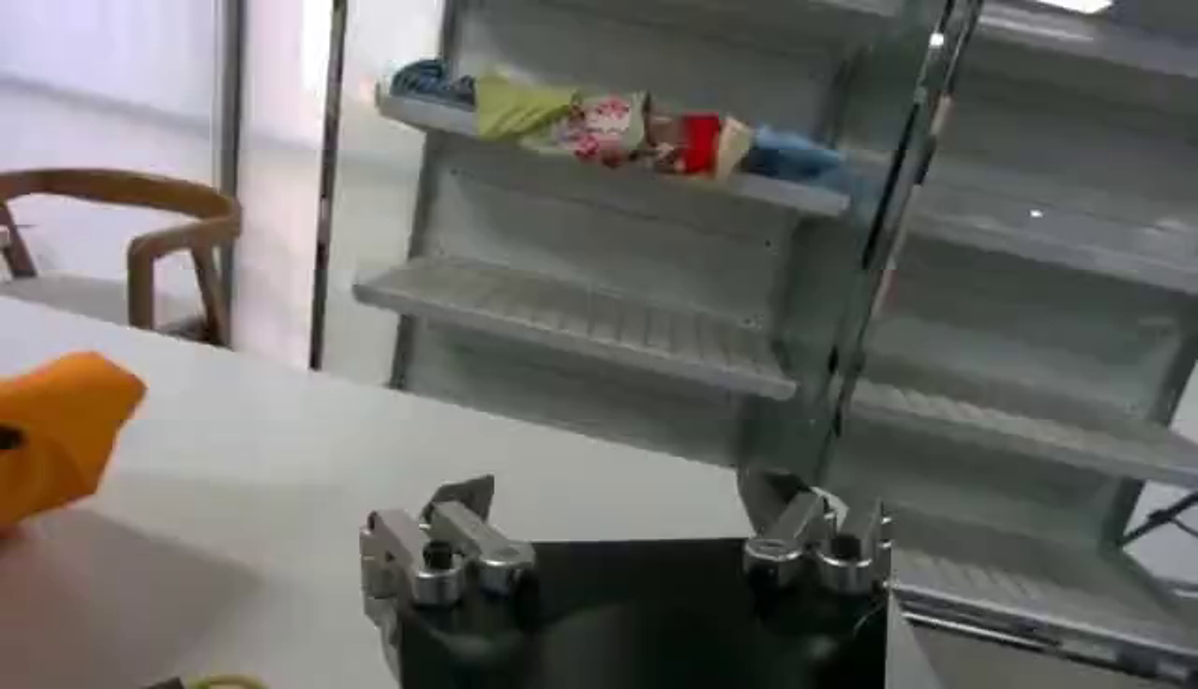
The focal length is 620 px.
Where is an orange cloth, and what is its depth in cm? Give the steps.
Pixel: (68, 403)
Edge pixels: (73, 354), (73, 500)
Size in pixels = 500 - 354 = 146 px
Real size ≈ 7.9 cm
Distance = focal length * real size / size in pixels = 620 * 7.9 / 146 = 33.5 cm
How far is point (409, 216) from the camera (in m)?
1.454
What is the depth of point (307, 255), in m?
1.862
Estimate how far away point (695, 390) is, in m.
1.567
